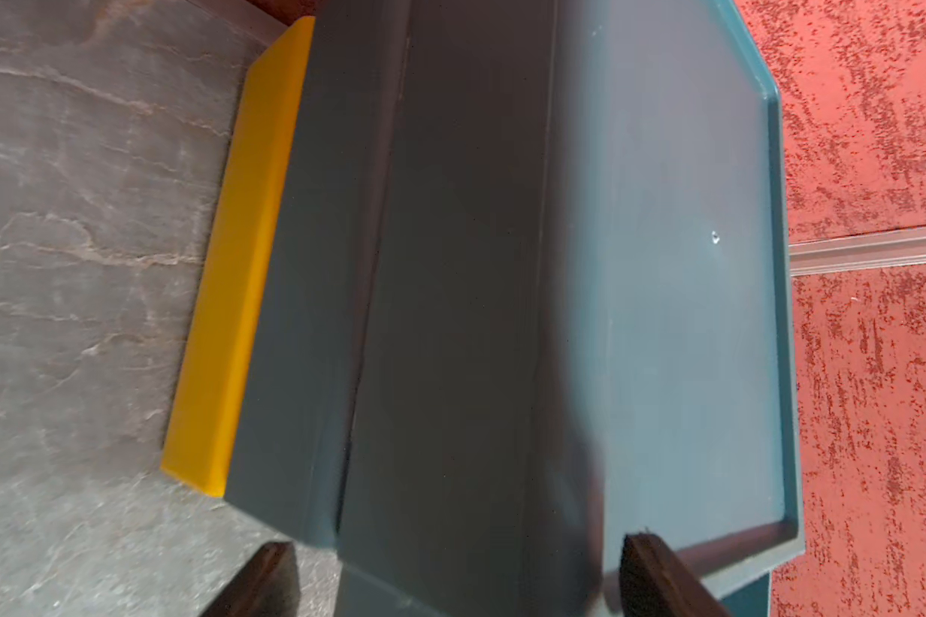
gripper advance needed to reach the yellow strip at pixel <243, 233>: 148 mm
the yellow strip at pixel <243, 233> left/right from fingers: left 97 mm
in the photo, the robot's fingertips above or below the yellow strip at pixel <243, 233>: below
